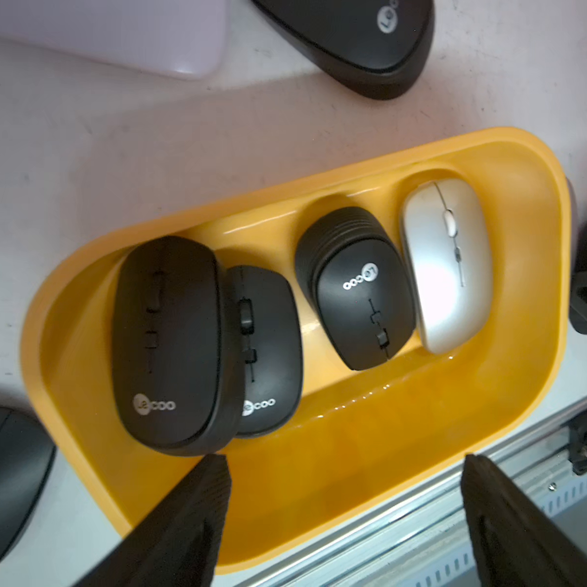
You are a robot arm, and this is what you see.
Operator: To slide the white mouse at pixel (x=444, y=231) until it touches the black mouse at pixel (x=352, y=278), which way, right or left, must the white mouse at pixel (x=444, y=231) be pushed as seen in the image?
Robot: Left
Operator: Someone named the side of the black mouse at pixel (x=352, y=278) that the white mouse at pixel (x=444, y=231) is on and got it wrong. Which side did they name, right or left?
Robot: Left
